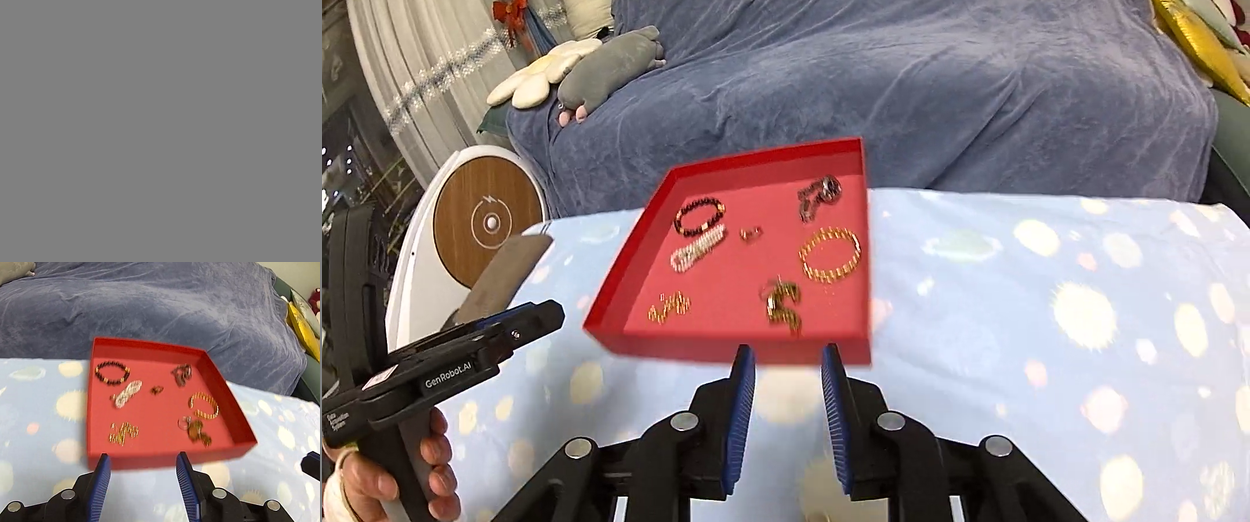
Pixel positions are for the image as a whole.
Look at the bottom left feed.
camera depth of the red tray at pixel [159, 460]	210 mm
spatial distance the small earring at pixel [157, 390] to the point at [116, 335]	479 mm
the blue-covered sofa at pixel [113, 287] depth from viewpoint	763 mm
estimated depth of the point at [141, 371]	370 mm
Euclidean distance the blue-covered sofa at pixel [113, 287] to the point at [283, 458]	898 mm
